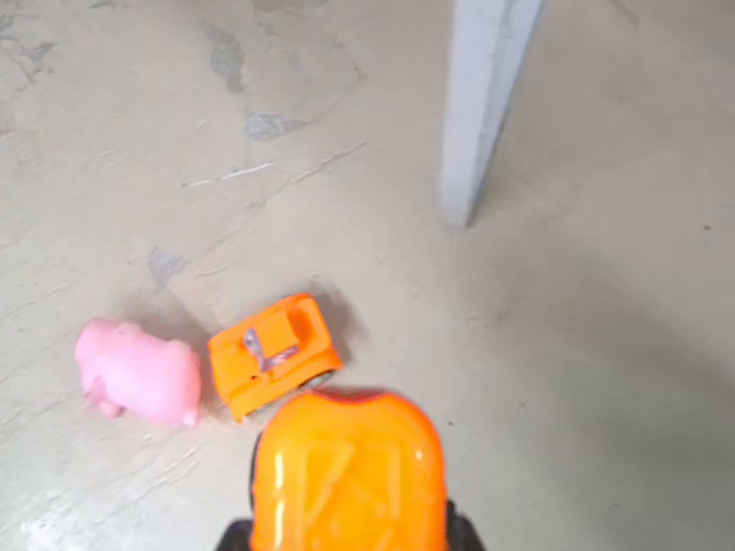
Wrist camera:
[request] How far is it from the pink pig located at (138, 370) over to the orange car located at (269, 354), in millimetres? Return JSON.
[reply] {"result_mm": 45}
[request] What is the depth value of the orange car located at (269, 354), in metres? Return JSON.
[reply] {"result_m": 0.220}
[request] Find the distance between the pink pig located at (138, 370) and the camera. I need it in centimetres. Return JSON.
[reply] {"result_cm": 22.4}
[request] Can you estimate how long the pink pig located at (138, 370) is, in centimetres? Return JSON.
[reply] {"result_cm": 4.2}
